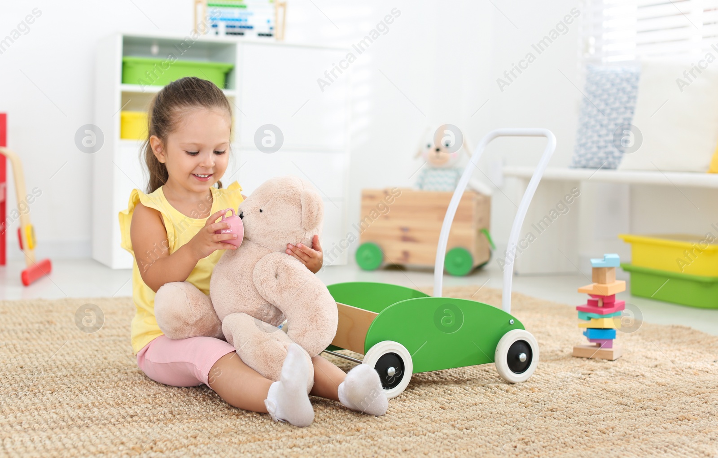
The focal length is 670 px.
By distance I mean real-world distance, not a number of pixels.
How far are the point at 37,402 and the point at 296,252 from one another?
1.39ft

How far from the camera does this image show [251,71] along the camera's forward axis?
7.89ft

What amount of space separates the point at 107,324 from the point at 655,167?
5.21 feet

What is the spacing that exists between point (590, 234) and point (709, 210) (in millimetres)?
463

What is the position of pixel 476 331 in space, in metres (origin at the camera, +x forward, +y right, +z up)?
(1.09, 0.19, -0.16)

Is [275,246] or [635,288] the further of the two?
[635,288]

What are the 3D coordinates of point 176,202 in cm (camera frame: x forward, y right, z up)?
(108, -29, 4)

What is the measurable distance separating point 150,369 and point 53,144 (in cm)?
174

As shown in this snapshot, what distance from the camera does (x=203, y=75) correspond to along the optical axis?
236 cm

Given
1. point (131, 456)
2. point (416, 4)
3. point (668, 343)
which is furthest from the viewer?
point (416, 4)

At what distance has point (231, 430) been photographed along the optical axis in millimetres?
853

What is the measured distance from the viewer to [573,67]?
8.41 feet

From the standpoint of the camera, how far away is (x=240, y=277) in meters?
0.97

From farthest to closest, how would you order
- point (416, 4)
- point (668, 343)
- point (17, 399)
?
point (416, 4) > point (668, 343) > point (17, 399)

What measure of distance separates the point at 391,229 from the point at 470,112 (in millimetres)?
824

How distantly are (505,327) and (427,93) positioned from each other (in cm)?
207

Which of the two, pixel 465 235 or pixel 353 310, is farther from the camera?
pixel 465 235

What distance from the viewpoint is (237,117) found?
7.78 feet

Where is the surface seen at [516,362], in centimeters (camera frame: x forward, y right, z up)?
(111, 26, -22)

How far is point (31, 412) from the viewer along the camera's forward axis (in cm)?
92

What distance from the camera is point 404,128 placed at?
3012mm

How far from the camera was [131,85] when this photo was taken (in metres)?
2.27

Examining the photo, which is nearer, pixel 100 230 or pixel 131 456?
pixel 131 456
